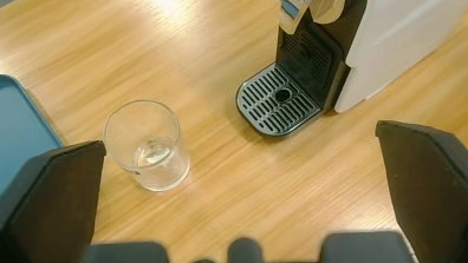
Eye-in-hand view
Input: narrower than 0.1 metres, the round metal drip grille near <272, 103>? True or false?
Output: True
